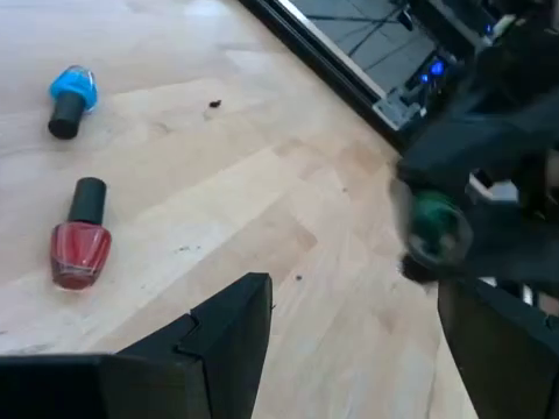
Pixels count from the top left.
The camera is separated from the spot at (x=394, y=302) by 0.315m.
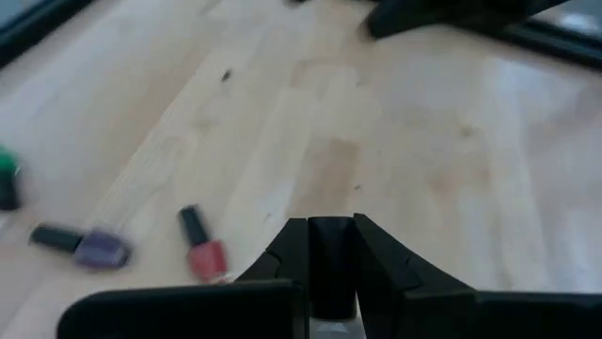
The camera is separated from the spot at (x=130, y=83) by 0.300m.
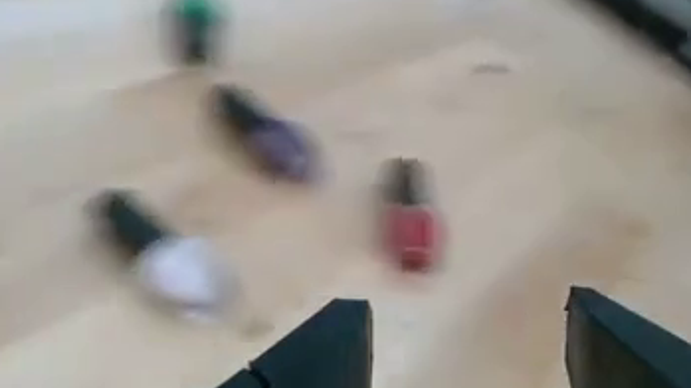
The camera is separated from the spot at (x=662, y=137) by 0.476m.
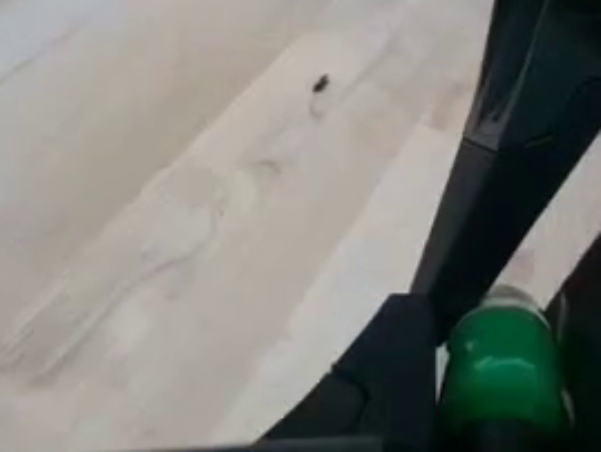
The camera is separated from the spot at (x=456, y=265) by 0.101m.
